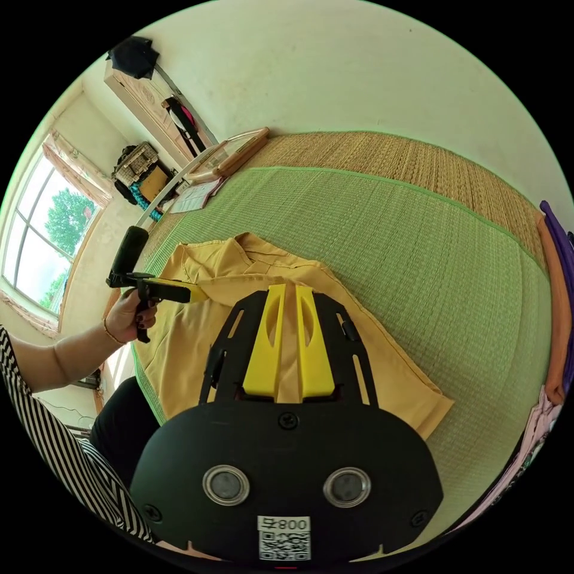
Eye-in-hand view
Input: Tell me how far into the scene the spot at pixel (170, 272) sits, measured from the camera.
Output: 36.7 centimeters.
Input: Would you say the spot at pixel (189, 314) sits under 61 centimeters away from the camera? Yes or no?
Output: Yes.
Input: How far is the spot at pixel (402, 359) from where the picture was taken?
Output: 15.3 centimeters.
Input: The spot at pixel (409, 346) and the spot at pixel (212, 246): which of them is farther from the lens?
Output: The spot at pixel (212, 246).
